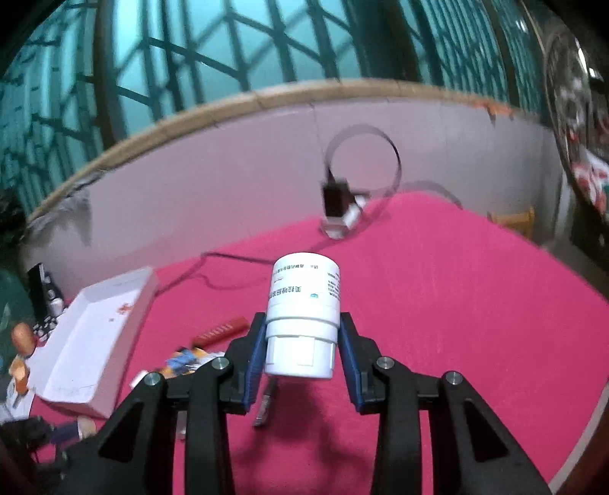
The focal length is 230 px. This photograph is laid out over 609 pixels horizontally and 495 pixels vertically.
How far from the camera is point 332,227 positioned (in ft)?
1.42

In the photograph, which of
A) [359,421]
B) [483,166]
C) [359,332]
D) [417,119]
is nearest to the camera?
[359,421]

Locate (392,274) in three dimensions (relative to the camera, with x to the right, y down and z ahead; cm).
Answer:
(12.6, 2.4, 31.0)

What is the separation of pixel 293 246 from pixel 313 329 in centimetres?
34.0

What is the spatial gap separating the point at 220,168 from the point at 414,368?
1.496 feet

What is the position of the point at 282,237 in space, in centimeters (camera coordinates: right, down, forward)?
(-3.9, -4.0, 47.4)

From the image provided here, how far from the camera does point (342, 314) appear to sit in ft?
0.38

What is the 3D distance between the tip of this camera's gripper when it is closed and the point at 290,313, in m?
0.03

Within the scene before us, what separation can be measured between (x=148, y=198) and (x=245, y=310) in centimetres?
32.7

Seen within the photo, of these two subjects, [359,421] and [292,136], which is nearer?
[359,421]

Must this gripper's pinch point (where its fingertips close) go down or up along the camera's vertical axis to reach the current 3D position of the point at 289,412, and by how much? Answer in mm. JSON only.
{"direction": "down", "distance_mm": 104}

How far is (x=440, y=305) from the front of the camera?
242 mm

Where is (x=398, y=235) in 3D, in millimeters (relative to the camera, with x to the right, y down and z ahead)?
(169, -38, 388)

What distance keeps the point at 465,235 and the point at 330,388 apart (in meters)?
0.34

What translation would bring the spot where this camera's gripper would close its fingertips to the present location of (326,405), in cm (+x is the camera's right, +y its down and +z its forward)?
(2.0, 9.6, 5.0)

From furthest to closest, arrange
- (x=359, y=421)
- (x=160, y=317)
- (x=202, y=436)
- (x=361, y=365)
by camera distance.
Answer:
(x=160, y=317) → (x=359, y=421) → (x=361, y=365) → (x=202, y=436)

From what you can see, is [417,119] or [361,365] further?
[417,119]

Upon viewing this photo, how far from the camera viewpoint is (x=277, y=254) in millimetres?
417

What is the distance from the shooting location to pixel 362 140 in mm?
473

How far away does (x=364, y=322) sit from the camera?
252mm

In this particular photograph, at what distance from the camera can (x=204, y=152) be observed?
0.40 m

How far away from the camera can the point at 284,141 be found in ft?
1.42

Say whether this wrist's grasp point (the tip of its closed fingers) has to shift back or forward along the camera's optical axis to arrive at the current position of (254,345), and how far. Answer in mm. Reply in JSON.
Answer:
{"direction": "back", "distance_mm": 39}

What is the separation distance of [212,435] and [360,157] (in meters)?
0.55

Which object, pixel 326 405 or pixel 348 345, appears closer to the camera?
pixel 348 345

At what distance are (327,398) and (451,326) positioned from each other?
15.2 cm

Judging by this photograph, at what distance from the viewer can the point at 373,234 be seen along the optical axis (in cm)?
41.0
